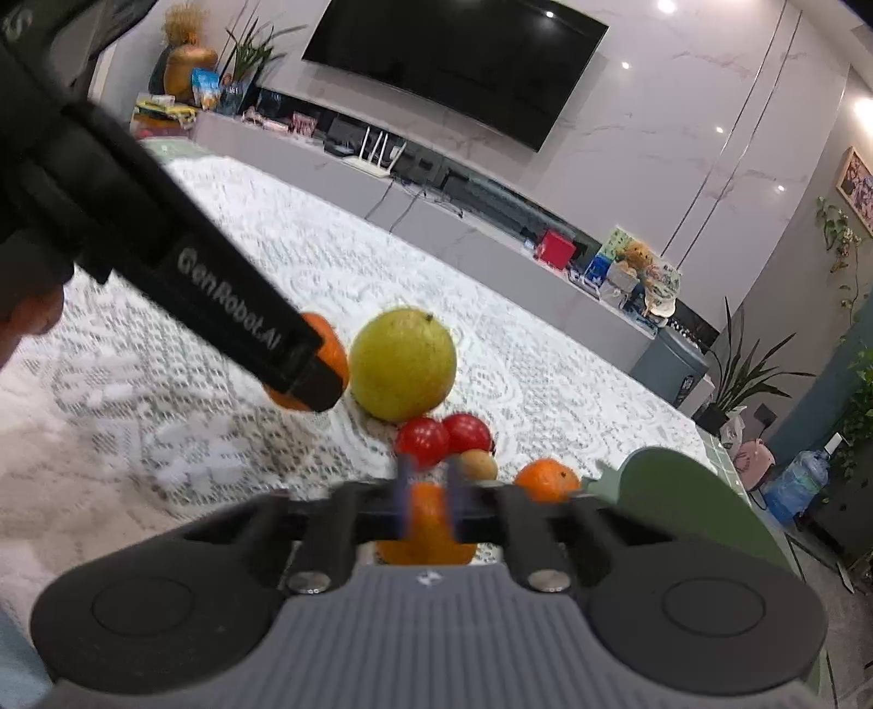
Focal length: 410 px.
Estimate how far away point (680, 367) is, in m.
1.27
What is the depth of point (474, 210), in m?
1.75
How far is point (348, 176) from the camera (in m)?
1.53
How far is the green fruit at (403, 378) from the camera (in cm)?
23.3
